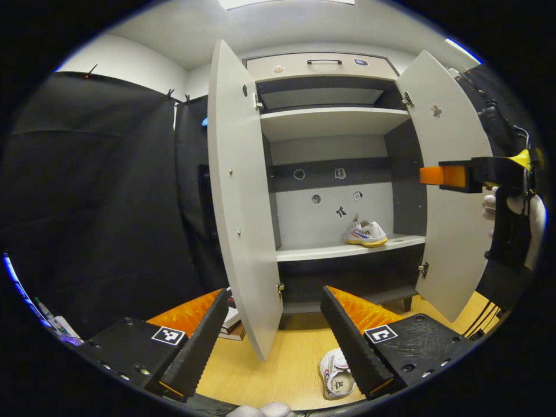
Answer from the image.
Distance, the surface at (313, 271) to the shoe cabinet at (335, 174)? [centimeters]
46.5 centimeters
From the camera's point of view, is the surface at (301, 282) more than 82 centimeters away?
No
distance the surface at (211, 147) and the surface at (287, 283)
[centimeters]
62.1 centimeters
